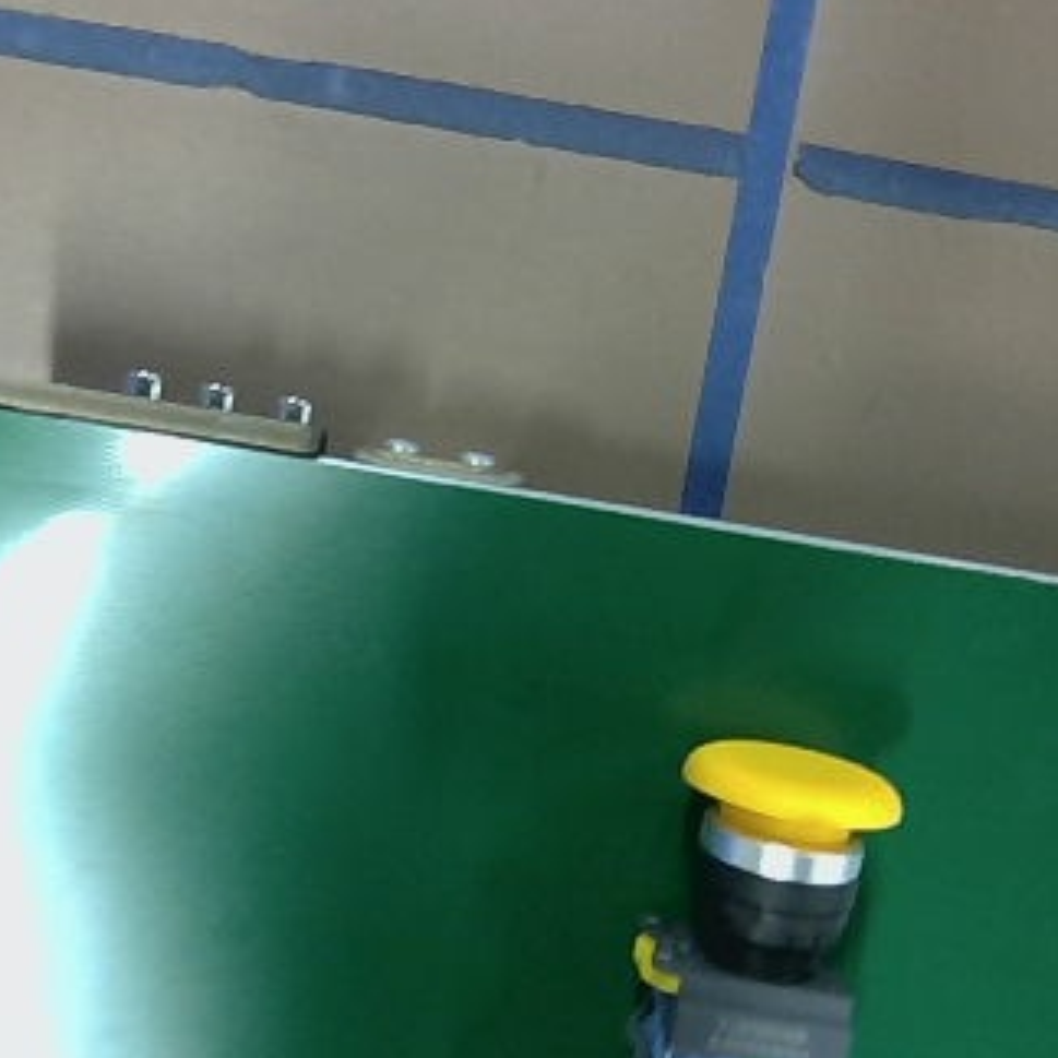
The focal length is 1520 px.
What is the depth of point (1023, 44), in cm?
33.7
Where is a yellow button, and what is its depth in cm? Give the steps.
Pixel: (781, 794)
Edges: (682, 772), (899, 818)
Size in the image = √((899 - 682)² + (818 - 772)²) = 222 px
Real size ≈ 4.2 cm
Distance from the camera = focal length × real size / size in the image = 1520 × 4.2 / 222 = 28.8 cm
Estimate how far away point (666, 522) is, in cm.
28.6
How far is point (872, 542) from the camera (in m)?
0.355
